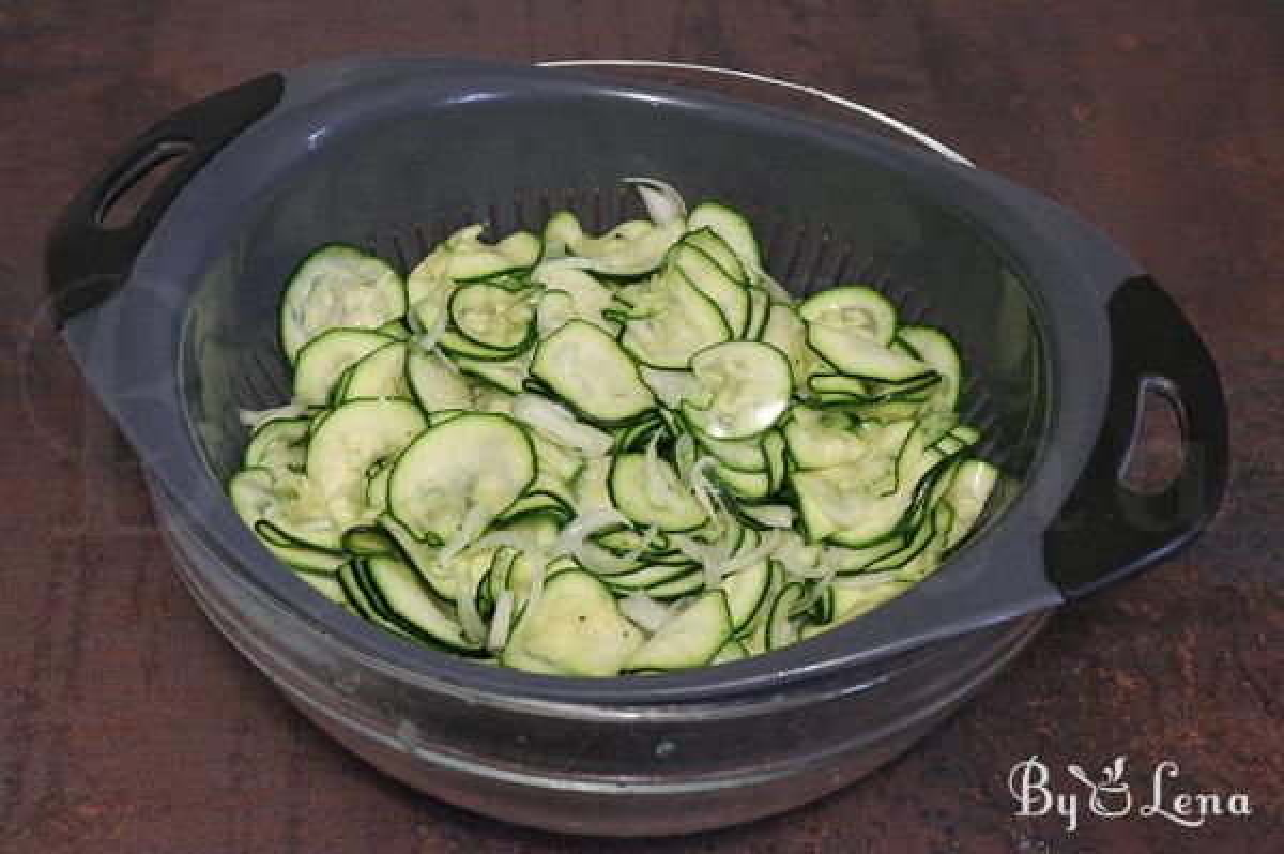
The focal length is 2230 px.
Range to the sliced zucchini at [461, 476]? (in centimeters) Round it.
68

Before I do anything, I need to know how wide the sliced zucchini at [461, 476] is. (in centimeters) Round it.
5

I'm about to grab the clear glass bowl at [593, 737]. How wide is it? (in centimeters) Round it.
21

Longest side of the vegetable mixture at [608, 448] — how long? (in centimeters) Round it.
23

Which of the clear glass bowl at [593, 737] and the vegetable mixture at [608, 448] is the camera farther from?
vegetable mixture

